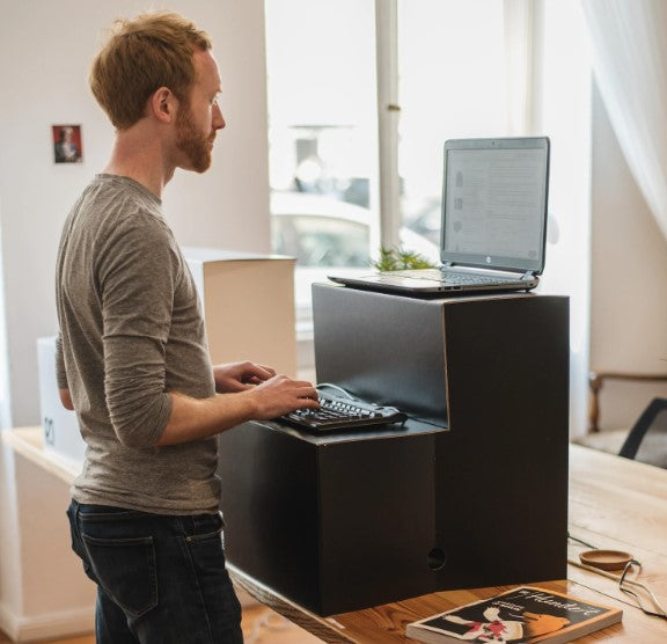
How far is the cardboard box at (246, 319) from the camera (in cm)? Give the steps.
Edges: (216, 249), (216, 365)
Real size ≈ 28.3 cm
Apparent size = 365 − 249 = 116 px
Focal length ≈ 1120 px
Distance from the camera = focal length × real size / apparent size = 1120 × 28.3 / 116 = 273.2 cm
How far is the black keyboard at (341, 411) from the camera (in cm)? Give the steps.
Edges: (277, 419), (406, 419)
Real size ≈ 20.2 cm
Apparent size = 406 − 277 = 129 px
Distance from the camera = focal length × real size / apparent size = 1120 × 20.2 / 129 = 175.4 cm
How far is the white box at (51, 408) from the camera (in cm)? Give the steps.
Edges: (42, 338), (79, 470)
Real size ≈ 37.1 cm
Apparent size = √((79 − 42)² + (470 − 338)²) = 137 px
Distance from the camera = focal length × real size / apparent size = 1120 × 37.1 / 137 = 303.3 cm
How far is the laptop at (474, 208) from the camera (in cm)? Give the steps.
Edges: (330, 276), (541, 274)
Real size ≈ 36.5 cm
Apparent size = √((541 − 330)² + (276 − 274)²) = 211 px
Distance from the camera = focal length × real size / apparent size = 1120 × 36.5 / 211 = 193.7 cm
